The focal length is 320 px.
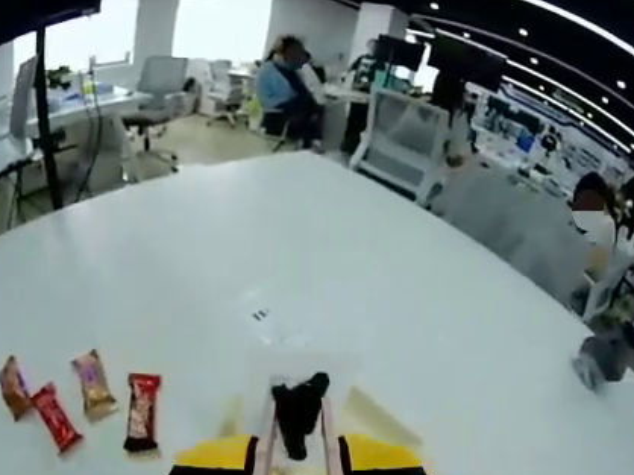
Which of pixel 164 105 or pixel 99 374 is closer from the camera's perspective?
pixel 99 374

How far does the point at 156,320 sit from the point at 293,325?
0.591 ft

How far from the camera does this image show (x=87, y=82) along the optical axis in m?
1.90

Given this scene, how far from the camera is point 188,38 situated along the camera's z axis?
3843 mm

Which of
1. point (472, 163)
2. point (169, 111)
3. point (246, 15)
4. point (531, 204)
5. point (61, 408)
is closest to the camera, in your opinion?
point (61, 408)

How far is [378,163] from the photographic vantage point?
1.82 metres

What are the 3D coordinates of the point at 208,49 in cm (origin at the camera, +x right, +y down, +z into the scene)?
(-157.3, -296.3, 413.6)

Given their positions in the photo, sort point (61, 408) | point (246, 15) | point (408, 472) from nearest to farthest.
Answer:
1. point (408, 472)
2. point (61, 408)
3. point (246, 15)

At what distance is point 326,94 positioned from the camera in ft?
10.11

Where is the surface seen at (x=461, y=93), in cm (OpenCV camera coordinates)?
(83.5, -86.3, 160.3)

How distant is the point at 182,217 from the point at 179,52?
15.162 ft

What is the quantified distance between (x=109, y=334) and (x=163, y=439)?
0.16 meters

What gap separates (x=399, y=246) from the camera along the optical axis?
0.65 meters

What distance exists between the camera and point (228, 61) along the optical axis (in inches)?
154.07

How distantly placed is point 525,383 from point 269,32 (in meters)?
5.73

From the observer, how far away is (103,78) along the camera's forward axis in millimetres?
3281

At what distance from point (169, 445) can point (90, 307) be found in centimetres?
23.0

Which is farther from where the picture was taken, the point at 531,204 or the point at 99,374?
the point at 531,204

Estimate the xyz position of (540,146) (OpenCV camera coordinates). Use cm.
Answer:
(388.5, -175.3, 448.3)

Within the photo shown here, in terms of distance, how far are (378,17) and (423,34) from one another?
1356 mm

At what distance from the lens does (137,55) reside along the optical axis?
3.47 meters

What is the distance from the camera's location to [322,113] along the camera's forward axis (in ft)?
7.42

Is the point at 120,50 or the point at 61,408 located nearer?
the point at 61,408
